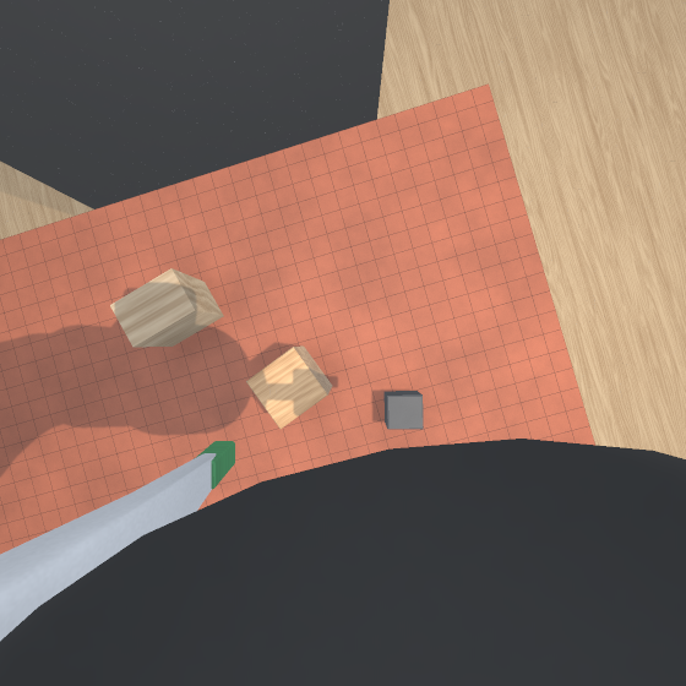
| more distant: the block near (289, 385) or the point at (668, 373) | the point at (668, 373) |
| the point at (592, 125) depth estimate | 83.4 centimetres |
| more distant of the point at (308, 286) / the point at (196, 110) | the point at (196, 110) |
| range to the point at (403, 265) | 24.7 centimetres |
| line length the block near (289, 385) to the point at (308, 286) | 9.9 centimetres |
